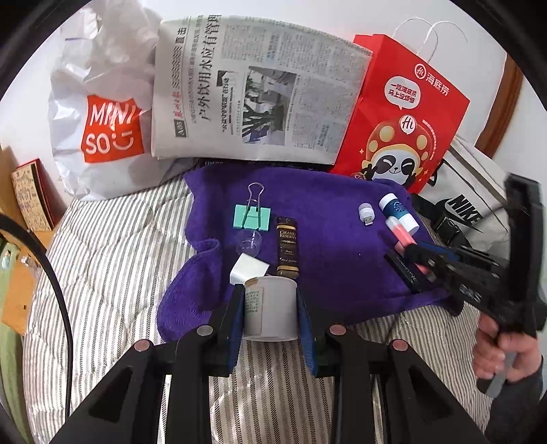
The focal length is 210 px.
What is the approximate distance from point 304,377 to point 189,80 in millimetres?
322

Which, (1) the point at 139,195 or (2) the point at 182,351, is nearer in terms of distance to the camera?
(2) the point at 182,351

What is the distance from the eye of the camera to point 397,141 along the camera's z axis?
10.65 inches

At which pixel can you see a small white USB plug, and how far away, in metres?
[366,213], 0.283 metres

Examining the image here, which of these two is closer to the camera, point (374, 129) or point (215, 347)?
point (215, 347)

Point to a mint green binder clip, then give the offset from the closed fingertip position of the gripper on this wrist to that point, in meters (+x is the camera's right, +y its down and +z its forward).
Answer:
[252, 215], offset (-0.020, -0.060, 0.112)

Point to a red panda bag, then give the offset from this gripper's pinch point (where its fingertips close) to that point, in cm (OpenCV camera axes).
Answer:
(400, 116), offset (20.4, -22.4, 10.9)

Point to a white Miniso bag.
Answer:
(102,112)

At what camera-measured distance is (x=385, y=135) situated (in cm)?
26.5

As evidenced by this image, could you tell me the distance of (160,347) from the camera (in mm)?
70

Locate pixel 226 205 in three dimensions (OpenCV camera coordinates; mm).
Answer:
(-53, -39, 253)

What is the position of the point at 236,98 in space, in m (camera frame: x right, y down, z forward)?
(-0.040, -0.167, 0.209)

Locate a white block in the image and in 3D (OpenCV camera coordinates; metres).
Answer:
(248, 269), at (-0.019, 0.029, 0.185)

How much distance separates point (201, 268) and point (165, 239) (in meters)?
0.089

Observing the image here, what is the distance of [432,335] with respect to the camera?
0.194m

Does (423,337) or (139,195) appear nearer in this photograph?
(423,337)

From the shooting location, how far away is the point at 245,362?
0.160 m

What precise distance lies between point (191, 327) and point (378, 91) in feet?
1.163

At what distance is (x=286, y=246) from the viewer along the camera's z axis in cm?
22.9

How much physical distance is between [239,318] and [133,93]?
21.2cm

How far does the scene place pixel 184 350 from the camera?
0.209ft

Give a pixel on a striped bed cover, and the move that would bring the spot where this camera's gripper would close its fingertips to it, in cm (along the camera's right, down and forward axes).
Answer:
[112, 259], offset (-18.1, -0.9, 6.2)

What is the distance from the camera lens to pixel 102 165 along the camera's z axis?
183 mm
